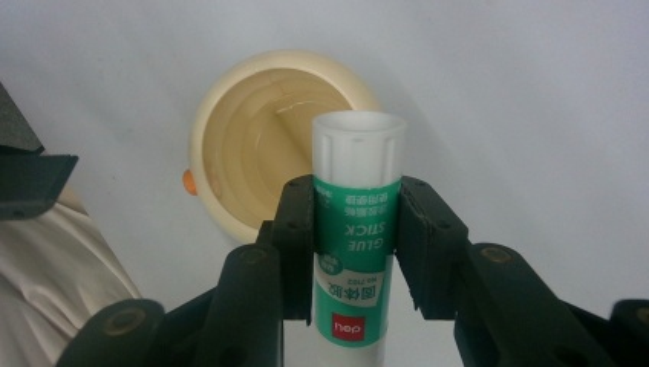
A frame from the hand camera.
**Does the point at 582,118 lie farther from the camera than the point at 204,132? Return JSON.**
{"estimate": true}

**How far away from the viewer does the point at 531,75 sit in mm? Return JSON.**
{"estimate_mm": 232}

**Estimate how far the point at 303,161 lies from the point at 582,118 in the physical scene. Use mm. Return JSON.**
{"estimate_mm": 198}

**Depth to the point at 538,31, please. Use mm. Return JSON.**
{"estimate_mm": 230}

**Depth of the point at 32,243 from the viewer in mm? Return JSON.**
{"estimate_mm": 271}

